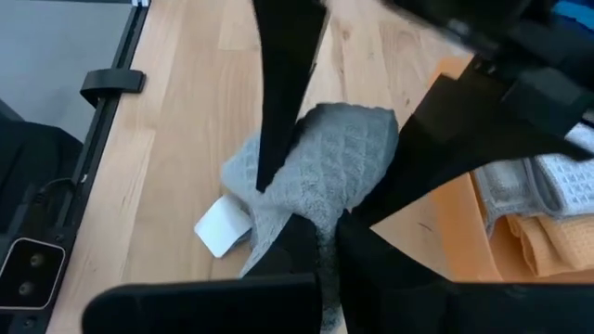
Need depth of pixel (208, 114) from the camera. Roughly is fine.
~12 inches
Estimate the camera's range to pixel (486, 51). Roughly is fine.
~3 inches
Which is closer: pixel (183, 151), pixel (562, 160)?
pixel (562, 160)
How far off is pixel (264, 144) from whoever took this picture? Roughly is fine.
~4 inches
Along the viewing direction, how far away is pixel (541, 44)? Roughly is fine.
~3 inches
